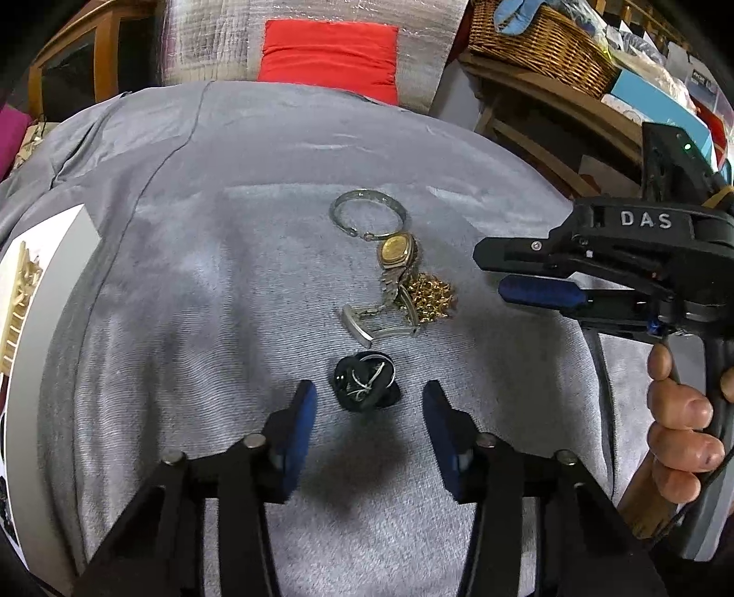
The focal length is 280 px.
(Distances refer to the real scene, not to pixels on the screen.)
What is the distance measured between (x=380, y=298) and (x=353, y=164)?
7.62 inches

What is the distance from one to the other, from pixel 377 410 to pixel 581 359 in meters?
0.167

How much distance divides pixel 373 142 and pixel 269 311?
0.314 metres

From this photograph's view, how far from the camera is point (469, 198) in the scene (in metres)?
0.287

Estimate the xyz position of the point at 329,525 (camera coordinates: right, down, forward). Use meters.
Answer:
(-0.017, 0.093, 0.098)

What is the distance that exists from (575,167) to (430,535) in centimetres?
98.0

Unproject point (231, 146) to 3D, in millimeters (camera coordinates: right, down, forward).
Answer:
(-179, -223, 292)

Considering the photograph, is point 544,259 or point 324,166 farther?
point 324,166

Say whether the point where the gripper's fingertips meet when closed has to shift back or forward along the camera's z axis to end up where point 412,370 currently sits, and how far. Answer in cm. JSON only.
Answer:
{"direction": "forward", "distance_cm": 2.0}

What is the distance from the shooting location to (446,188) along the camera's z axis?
289 mm

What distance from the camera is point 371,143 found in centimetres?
34.1

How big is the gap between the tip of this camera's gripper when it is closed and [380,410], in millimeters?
15

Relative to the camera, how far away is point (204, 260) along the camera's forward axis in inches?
6.65

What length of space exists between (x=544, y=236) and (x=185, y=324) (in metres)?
0.381

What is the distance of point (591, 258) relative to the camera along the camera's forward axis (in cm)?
8.4

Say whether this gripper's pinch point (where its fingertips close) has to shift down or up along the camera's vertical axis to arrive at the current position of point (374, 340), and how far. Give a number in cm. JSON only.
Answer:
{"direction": "up", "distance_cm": 2.0}

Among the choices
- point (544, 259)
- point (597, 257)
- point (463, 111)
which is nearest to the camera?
point (597, 257)

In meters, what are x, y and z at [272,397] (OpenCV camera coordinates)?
(-0.045, 0.040, 0.126)

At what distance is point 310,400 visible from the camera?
10.7 cm

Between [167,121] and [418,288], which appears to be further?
[167,121]

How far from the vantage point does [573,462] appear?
0.197ft

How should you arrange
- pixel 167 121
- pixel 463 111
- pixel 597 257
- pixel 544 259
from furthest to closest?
pixel 463 111 → pixel 167 121 → pixel 544 259 → pixel 597 257

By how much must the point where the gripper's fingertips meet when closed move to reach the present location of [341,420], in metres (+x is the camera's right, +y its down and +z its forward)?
(-0.012, 0.016, -0.003)

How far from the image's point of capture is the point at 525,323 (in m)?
0.186

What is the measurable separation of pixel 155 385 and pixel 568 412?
254mm

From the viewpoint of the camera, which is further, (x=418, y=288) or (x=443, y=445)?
(x=418, y=288)

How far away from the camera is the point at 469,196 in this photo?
0.955 ft
